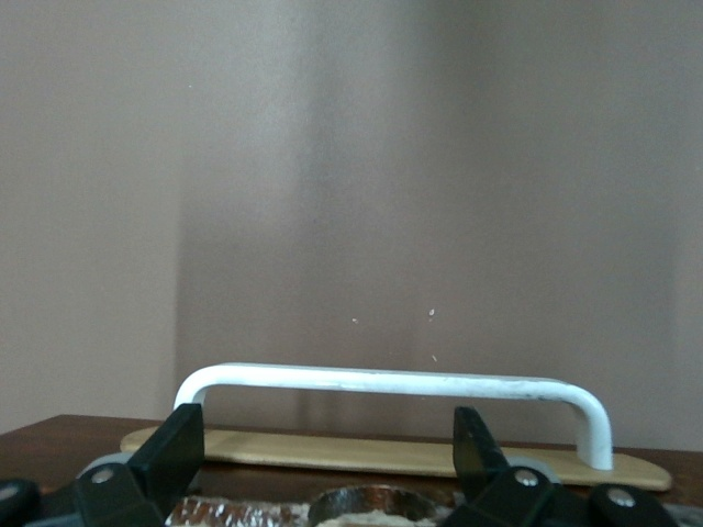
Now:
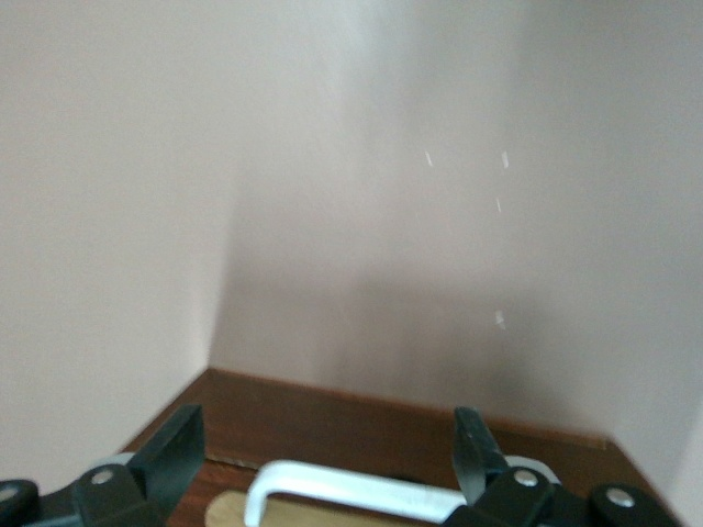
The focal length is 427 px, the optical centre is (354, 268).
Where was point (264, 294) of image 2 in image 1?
hidden
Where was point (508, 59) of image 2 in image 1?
[412, 210]
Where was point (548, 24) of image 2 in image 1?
[443, 174]
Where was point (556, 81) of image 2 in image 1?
[463, 224]
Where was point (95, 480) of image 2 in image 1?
on the gripper
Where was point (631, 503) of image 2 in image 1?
on the gripper
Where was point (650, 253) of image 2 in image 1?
[601, 379]
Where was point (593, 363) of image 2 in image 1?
hidden
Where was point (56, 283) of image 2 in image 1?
out of view
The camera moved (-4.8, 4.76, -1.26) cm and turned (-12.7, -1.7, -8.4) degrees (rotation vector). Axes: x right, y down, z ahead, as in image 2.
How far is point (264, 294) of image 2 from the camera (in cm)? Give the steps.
In image 1: hidden, so can't triangulate
Depth by eye ≈ 35.6 cm
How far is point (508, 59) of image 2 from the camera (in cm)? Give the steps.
In image 1: (412, 210)
Lens distortion: small
With the camera's turn undone = (412, 210) rotated by (12.7, 1.7, 8.4) degrees = (444, 120)
Parallax in x = 444 − 508 = -64 px
Pixels from centre = 444 − 354 = 90 px
Depth = (focal length × move right − pixels from centre × move ahead) / parallax = (427 × (-4.8) − 90 × (-1.26)) / (-64) = (-2049.6 − (-113.4)) / (-64) = -1936.2 / (-64) = 30.3 cm
